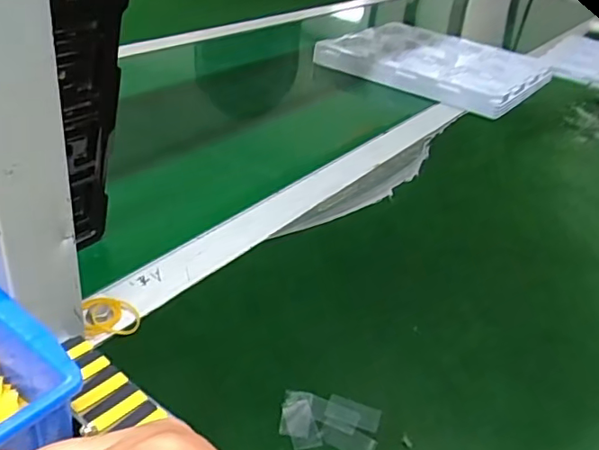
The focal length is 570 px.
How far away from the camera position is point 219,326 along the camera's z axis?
397 mm

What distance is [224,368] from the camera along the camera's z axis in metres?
0.368

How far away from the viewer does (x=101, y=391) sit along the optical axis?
301mm

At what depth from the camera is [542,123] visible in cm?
79.4

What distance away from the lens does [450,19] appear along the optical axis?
1.755m

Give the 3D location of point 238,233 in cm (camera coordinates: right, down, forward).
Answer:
(-5.2, 0.7, 48.1)

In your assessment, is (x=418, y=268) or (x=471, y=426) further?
(x=418, y=268)

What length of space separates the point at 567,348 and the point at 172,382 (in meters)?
0.276

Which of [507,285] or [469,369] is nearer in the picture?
[469,369]

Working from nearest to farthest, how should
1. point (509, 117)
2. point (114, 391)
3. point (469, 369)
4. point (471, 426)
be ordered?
point (114, 391) < point (471, 426) < point (469, 369) < point (509, 117)

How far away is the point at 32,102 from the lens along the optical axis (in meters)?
0.261

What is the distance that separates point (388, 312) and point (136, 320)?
183 millimetres

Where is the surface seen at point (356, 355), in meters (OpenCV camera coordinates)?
(0.039, 0.089, 0.386)

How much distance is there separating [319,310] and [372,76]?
53.5 cm

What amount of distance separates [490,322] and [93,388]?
28.5cm

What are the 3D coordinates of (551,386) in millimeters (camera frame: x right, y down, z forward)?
(167, 107, 376)

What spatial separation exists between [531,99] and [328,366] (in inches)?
25.73

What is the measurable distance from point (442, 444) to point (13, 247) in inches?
10.22

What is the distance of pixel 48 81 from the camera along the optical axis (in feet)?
0.863

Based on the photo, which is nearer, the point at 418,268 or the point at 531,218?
the point at 418,268

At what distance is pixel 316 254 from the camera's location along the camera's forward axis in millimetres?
477

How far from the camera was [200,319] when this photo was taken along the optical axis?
39.9cm

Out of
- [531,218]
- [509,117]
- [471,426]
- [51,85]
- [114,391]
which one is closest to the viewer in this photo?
[51,85]
